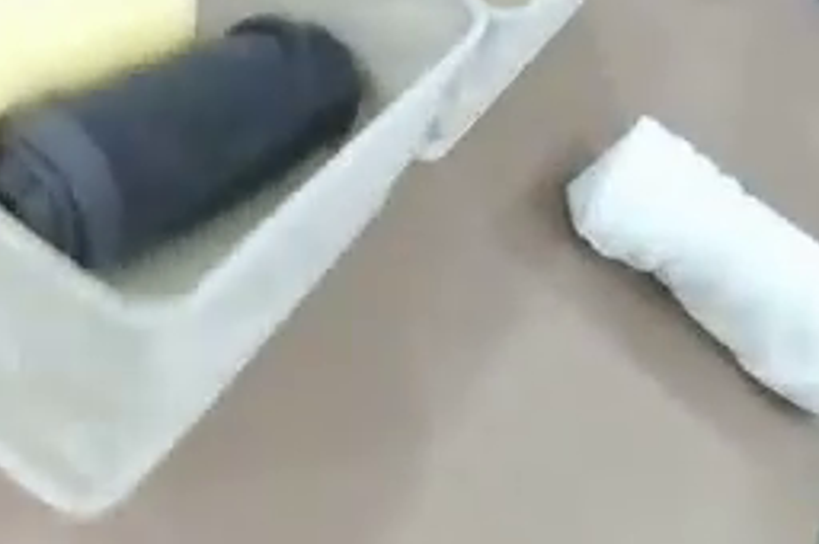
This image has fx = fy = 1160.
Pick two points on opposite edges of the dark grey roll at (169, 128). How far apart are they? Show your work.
Physical size ≈ 7.4 cm
Edge pixels: (145, 68), (205, 219)
Size in pixels = √((205 − 145)² + (219 − 68)²) = 162 px
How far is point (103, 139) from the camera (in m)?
0.462
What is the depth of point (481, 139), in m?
0.701
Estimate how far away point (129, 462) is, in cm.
44.8
